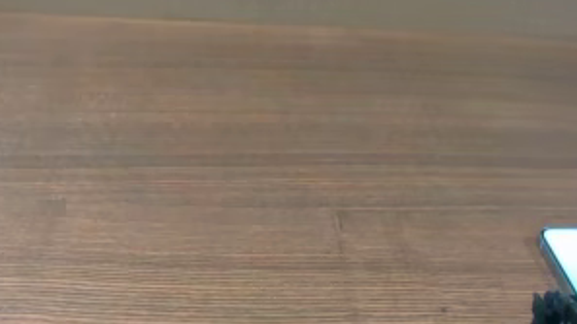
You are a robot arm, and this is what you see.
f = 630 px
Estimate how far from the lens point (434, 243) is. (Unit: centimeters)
It's roughly 38.1 cm from the lens.
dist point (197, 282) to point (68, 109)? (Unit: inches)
They're about 7.9 in apart.
